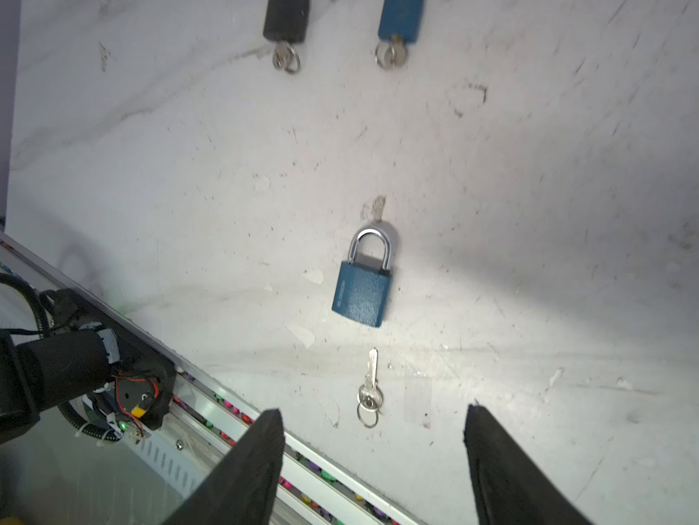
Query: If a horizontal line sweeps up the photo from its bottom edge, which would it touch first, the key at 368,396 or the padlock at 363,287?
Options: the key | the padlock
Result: the key
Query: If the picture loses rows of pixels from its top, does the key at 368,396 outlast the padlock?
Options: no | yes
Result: yes
